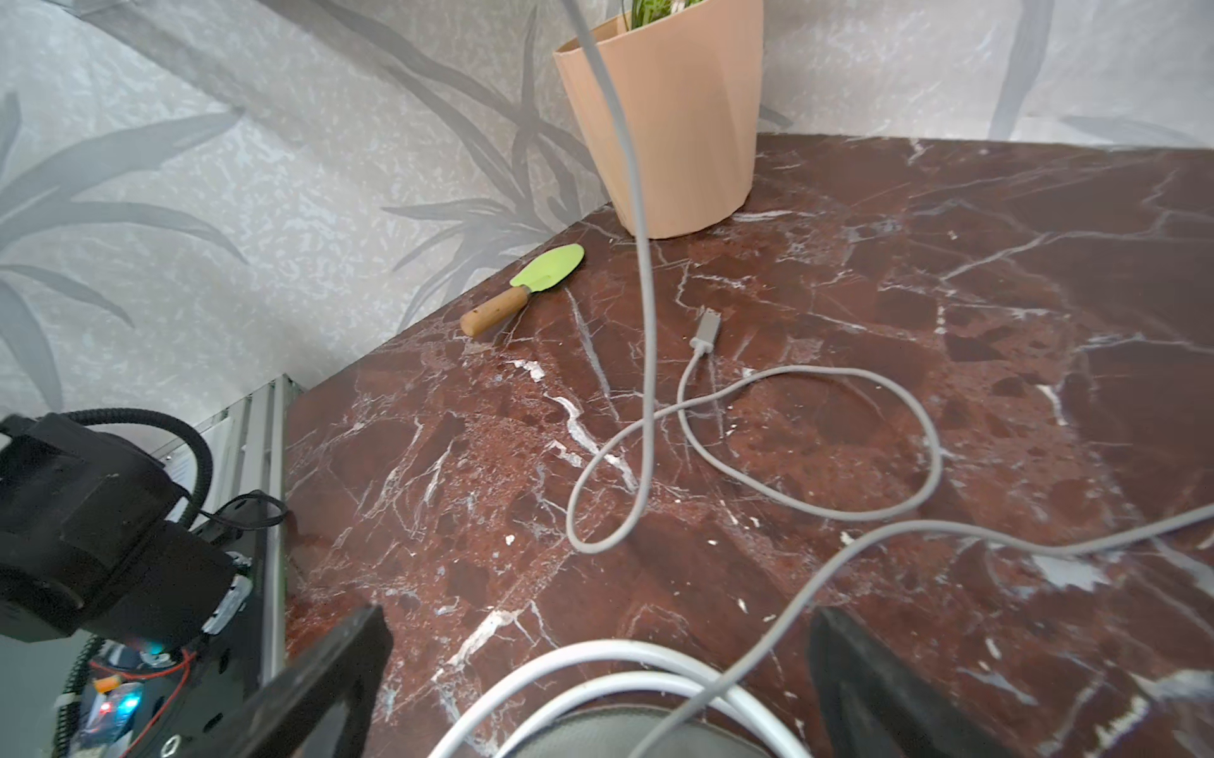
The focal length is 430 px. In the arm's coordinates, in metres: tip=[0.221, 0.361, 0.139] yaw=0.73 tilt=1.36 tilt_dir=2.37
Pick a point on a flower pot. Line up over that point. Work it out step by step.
Flower pot: at (685, 67)
Spot straight below the gripper: (668, 736)
Gap right in the picture ≈ 0.100 m
Gap up in the picture ≈ 0.384 m
Picture right, in the arm's axes = (cos(yaw), sin(yaw)) = (cos(0.73), sin(0.73)) = (0.745, 0.667)
Picture up, in the arm's axes = (-sin(yaw), cos(yaw)) = (-0.667, 0.745)
Move = gap right × picture right + gap up × picture up = 0.100 × (0.745, 0.667) + 0.384 × (-0.667, 0.745) = (-0.182, 0.353) m
New position = tip + move = (0.221, 0.361) + (-0.182, 0.353) = (0.039, 0.714) m
Length of the move = √((-0.182)² + 0.353²) = 0.397 m
Lined up before moving (within 0.02 m)? 0.397 ≥ 0.02, so no
